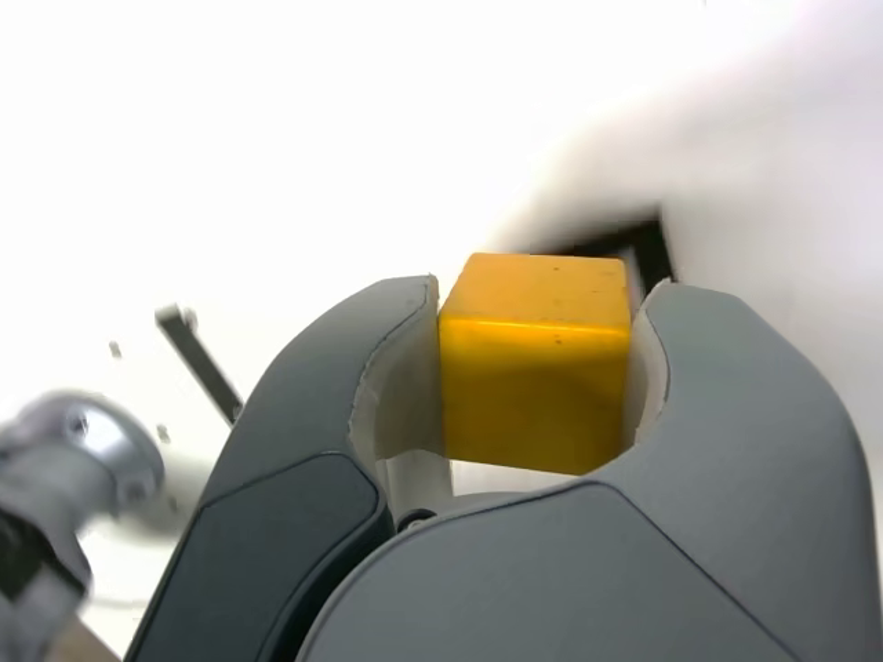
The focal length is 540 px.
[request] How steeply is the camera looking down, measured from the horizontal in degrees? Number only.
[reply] 61
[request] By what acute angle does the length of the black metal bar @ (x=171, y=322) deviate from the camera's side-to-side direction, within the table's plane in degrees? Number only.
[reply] 65
